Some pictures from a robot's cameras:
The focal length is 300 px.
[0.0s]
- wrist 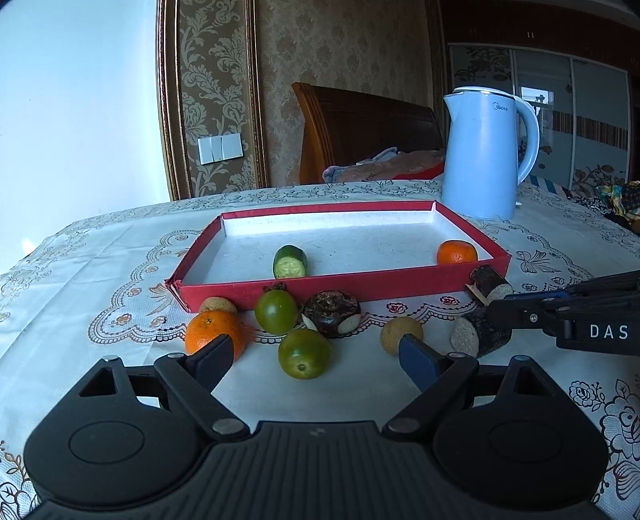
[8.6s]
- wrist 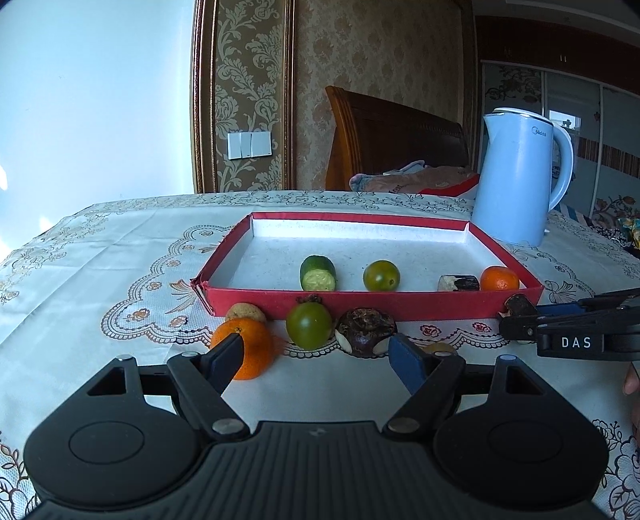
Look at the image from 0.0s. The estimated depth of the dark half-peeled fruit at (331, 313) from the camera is 8.5 in.
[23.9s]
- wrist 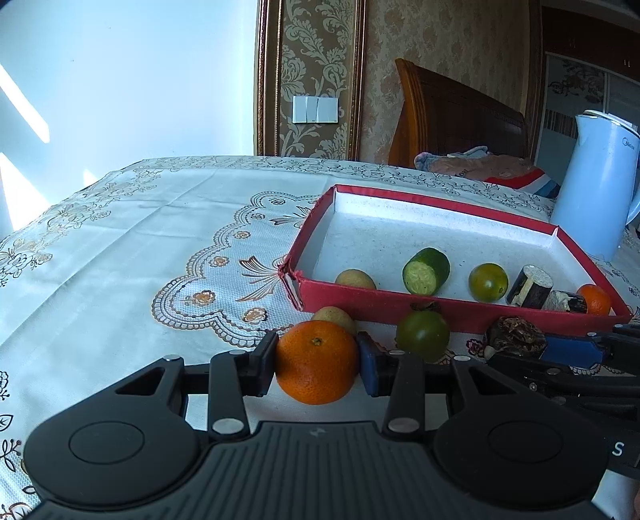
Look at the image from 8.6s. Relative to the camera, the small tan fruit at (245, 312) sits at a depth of 8.5 in.
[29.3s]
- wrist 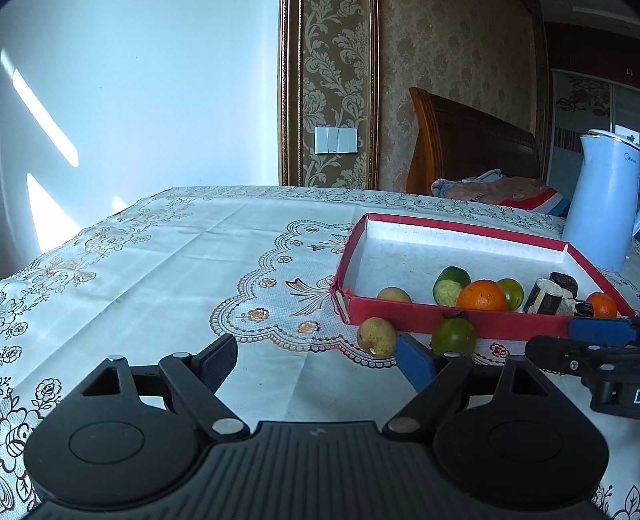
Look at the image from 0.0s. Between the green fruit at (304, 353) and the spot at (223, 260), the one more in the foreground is the green fruit at (304, 353).
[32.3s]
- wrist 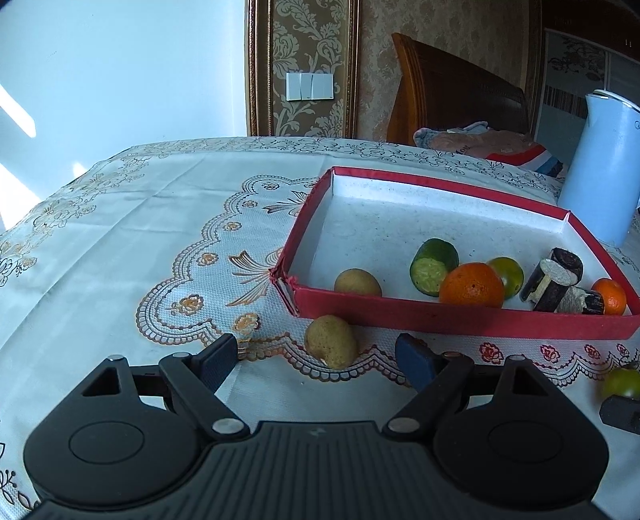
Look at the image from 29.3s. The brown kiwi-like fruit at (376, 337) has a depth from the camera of 7.7 in.
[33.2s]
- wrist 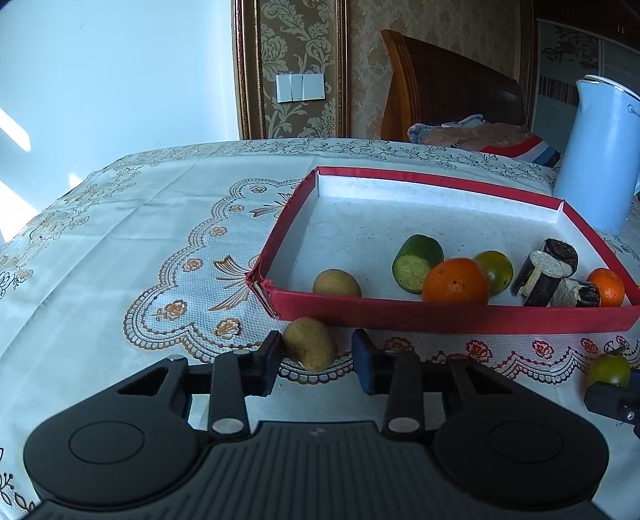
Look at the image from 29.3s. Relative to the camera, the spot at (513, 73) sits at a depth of 61.6 in.
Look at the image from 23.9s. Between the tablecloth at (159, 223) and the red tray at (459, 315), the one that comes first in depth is the red tray.
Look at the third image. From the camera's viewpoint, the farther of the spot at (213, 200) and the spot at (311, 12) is the spot at (311, 12).
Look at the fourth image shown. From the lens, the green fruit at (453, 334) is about 7.3 in away.
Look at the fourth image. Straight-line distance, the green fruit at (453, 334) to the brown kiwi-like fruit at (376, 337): 2.1 in.
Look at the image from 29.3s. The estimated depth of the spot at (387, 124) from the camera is 43.8 in.
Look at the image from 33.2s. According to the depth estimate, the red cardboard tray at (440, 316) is 6.2 in from the camera.
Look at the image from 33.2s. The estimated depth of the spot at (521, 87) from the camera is 73.3 in.
